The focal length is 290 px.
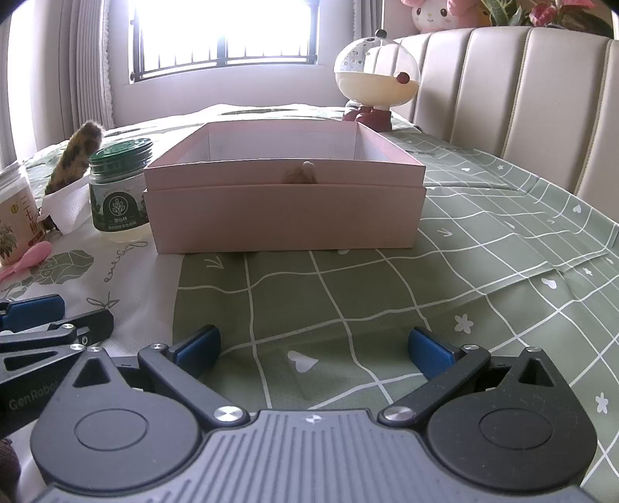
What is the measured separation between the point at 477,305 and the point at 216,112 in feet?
3.452

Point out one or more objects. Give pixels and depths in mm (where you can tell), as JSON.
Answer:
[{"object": "green-lidded jar", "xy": [118, 193], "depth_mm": 192}, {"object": "pink open box", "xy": [286, 209], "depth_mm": 188}, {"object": "white tissue", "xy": [63, 211]}]

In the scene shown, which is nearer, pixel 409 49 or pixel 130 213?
pixel 130 213

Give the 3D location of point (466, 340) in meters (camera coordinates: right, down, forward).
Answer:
(0.085, 0.045, 0.142)

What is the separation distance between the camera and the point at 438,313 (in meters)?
0.159

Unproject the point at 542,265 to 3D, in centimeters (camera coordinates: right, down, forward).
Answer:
(19.8, 0.4, 19.3)

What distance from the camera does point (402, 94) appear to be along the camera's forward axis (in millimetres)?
599

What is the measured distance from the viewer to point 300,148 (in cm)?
34.3

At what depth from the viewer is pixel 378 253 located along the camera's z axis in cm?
20.9

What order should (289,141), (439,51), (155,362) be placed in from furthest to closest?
(439,51) → (289,141) → (155,362)

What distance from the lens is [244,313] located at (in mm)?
157

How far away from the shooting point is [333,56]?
169.6cm

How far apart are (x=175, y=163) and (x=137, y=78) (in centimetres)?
218.3

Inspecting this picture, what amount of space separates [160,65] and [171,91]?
0.838 feet

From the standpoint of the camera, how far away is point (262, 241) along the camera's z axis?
20.0 cm

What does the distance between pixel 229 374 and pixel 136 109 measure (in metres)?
2.274

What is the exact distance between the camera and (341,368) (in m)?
0.129

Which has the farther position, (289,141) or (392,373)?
(289,141)
